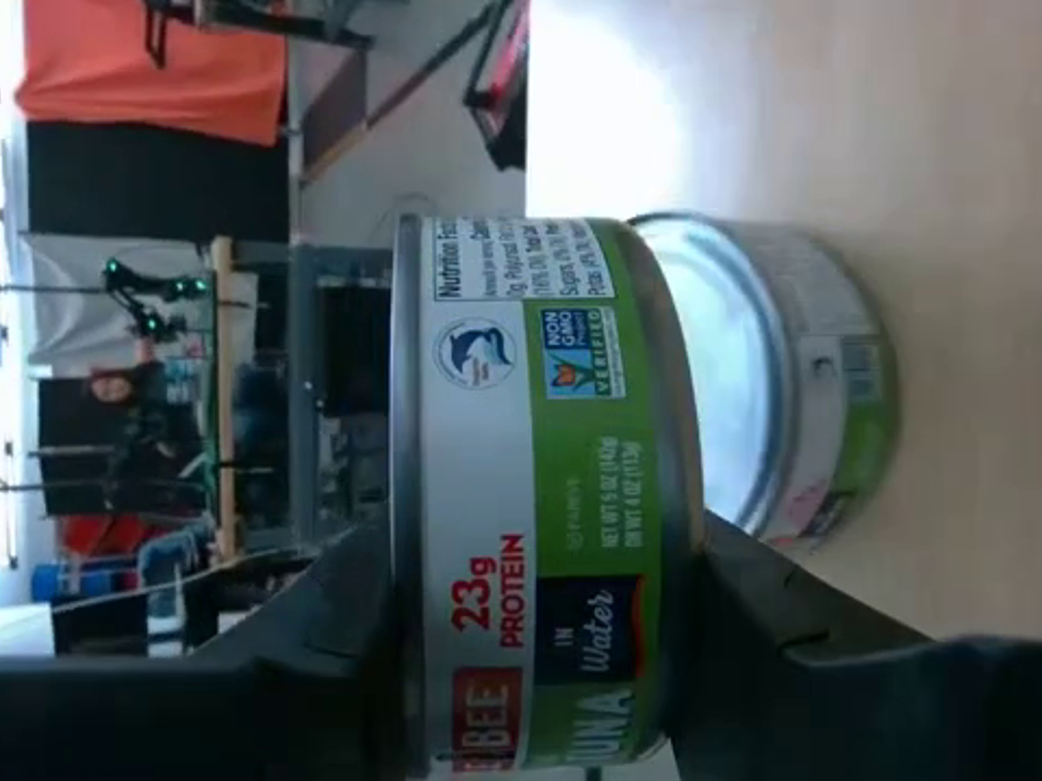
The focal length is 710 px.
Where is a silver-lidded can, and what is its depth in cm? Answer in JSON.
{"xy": [545, 487], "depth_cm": 7.5}
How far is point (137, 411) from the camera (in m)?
2.930
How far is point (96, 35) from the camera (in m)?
3.981
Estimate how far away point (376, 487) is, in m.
3.188
